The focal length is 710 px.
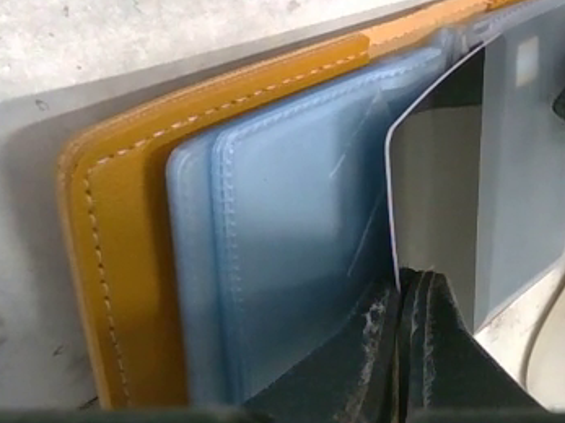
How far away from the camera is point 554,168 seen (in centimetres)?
18.2

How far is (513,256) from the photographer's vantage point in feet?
0.598

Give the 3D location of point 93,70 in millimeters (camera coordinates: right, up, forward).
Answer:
(-24, 18, 99)

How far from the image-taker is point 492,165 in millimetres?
160

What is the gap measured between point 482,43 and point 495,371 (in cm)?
8.2

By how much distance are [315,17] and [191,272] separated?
0.154 feet

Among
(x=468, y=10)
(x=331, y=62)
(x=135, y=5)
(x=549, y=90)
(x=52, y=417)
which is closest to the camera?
(x=52, y=417)

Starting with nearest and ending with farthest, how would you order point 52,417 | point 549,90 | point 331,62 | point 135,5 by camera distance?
point 52,417 < point 135,5 < point 331,62 < point 549,90

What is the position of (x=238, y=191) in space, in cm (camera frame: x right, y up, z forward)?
(-0.6, 0.3, 10.9)

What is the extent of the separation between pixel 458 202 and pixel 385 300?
4.4cm

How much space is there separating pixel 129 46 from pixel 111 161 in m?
0.016

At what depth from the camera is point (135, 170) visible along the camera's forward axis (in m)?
0.100

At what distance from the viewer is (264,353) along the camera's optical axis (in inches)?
4.90

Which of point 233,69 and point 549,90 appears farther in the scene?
point 549,90

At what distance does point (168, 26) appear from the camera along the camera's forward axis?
10.3cm

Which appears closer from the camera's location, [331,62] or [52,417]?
[52,417]

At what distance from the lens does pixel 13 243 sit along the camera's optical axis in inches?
3.97

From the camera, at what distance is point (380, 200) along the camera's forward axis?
134mm

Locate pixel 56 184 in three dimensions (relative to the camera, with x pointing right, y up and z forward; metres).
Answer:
(-0.029, 0.004, 0.101)

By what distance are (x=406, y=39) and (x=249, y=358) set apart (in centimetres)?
6.4

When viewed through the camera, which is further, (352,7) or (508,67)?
(508,67)

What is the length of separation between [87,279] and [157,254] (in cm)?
1.0

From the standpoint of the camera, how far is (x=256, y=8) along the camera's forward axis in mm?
112
